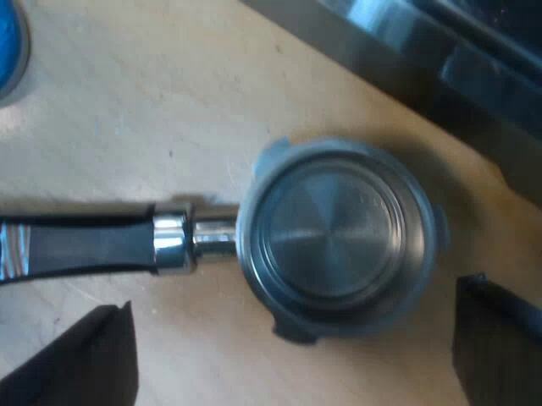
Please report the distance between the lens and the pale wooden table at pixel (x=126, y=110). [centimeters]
19.4
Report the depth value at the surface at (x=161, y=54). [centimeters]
19.1
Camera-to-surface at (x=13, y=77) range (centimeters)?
19.1
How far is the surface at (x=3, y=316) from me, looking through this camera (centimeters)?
20.4
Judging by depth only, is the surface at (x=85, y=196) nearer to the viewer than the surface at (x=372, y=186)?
Nope.
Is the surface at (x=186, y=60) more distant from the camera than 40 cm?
Nope.
